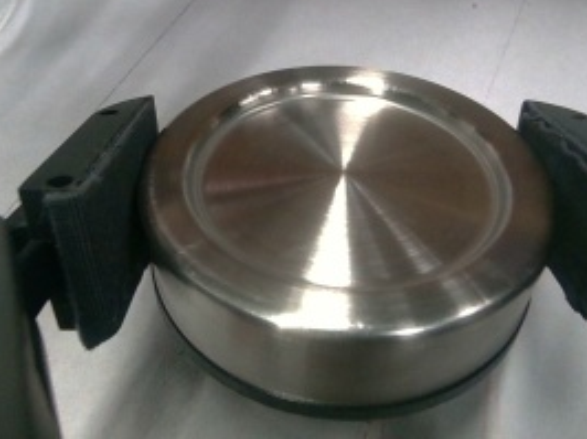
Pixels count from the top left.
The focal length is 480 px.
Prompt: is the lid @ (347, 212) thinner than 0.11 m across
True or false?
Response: true

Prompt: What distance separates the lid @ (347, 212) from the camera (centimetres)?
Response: 7.8

